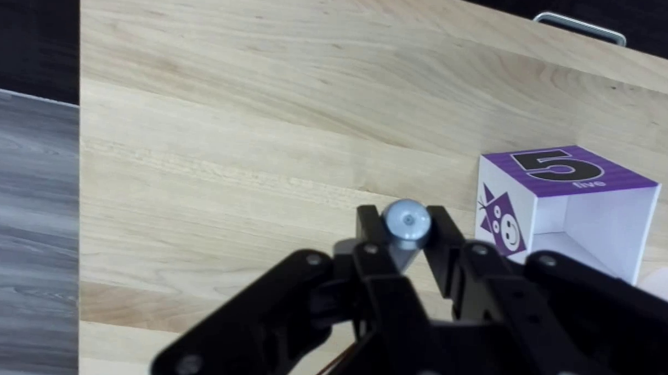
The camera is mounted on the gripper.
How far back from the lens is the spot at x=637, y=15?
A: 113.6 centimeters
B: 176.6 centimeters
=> A: 113.6 centimeters
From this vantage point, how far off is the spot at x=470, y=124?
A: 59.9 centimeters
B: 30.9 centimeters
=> B: 30.9 centimeters
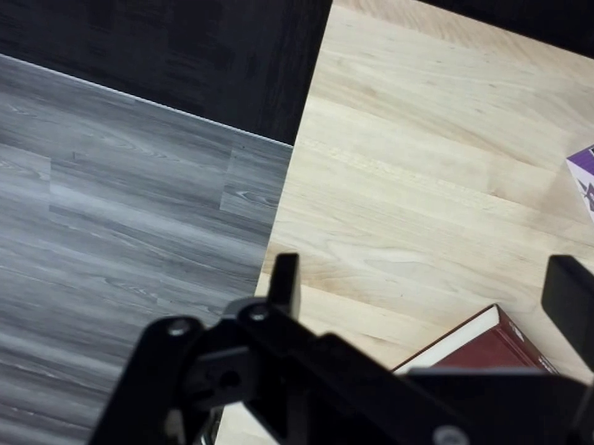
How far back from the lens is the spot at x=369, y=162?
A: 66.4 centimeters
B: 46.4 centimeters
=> B: 46.4 centimeters
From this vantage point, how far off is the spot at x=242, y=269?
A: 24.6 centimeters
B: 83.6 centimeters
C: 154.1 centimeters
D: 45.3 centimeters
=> C: 154.1 centimeters
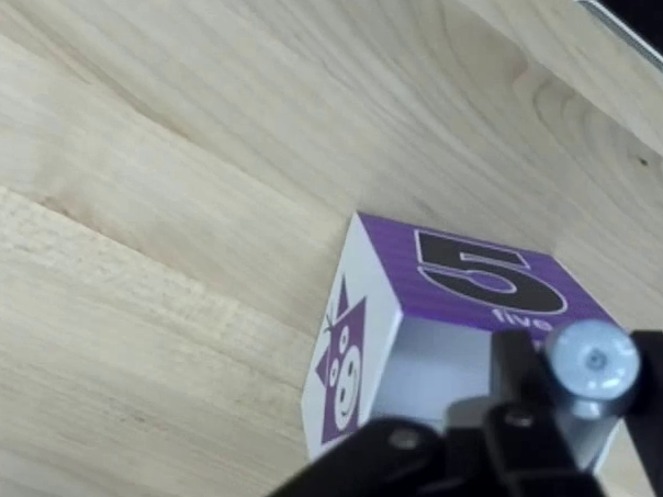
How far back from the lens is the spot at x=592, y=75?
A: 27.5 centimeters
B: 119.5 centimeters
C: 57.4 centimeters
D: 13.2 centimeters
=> A: 27.5 centimeters
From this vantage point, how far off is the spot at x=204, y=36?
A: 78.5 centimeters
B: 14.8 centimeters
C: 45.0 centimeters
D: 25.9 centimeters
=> D: 25.9 centimeters
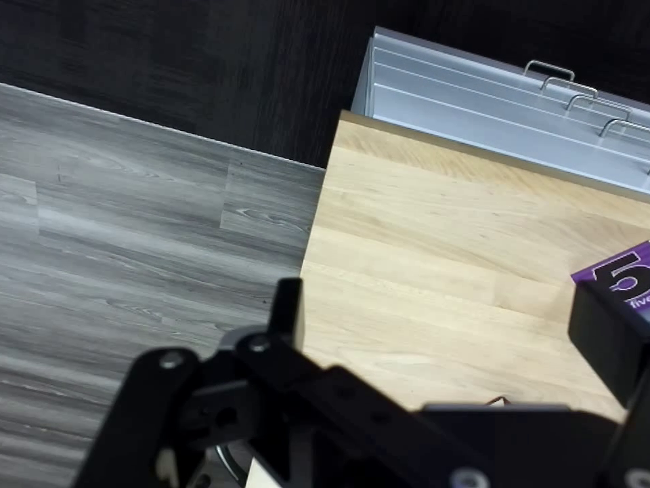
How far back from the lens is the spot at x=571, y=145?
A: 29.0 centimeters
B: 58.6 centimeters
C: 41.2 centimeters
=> B: 58.6 centimeters
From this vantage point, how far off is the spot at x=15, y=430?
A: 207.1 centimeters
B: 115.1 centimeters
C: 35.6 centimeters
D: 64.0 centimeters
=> A: 207.1 centimeters
